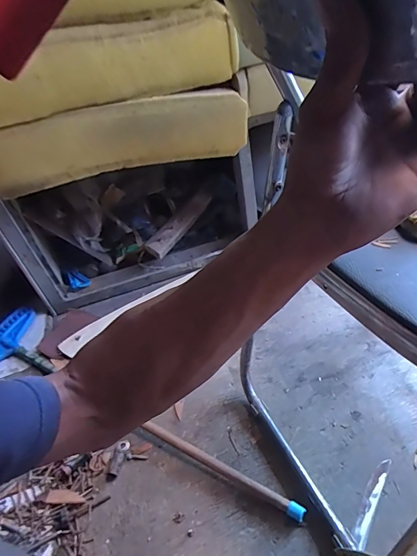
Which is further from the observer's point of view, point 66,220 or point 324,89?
point 66,220

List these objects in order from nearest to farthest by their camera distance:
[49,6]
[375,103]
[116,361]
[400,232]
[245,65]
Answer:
[49,6], [375,103], [116,361], [400,232], [245,65]

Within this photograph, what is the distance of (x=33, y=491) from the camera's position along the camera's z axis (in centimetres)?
68.8

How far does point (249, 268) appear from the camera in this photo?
0.868 ft

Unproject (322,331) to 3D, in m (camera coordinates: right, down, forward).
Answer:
(0.274, 0.131, 0.857)

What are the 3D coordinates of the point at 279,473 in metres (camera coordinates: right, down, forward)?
(0.127, 0.345, 0.622)

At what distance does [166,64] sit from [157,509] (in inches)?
31.88

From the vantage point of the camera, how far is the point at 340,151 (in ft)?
0.72

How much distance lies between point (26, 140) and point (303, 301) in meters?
0.67

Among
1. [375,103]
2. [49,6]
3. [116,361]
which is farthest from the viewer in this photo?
[116,361]

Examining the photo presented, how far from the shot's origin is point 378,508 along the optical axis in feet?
1.79

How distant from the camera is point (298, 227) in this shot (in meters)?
0.25

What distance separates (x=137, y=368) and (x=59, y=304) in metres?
0.82

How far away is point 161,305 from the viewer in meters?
0.30

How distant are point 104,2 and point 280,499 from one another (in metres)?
0.87

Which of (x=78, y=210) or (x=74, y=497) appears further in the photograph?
(x=78, y=210)

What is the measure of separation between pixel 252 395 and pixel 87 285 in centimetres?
58.6

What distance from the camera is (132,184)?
1095mm

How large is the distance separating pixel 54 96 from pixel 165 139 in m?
0.21

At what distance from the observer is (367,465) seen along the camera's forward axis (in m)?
0.60

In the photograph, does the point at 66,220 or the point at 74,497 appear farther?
the point at 66,220

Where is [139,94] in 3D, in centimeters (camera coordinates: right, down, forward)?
(-12.2, -34.5, 78.9)

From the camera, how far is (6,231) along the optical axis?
35.42 inches
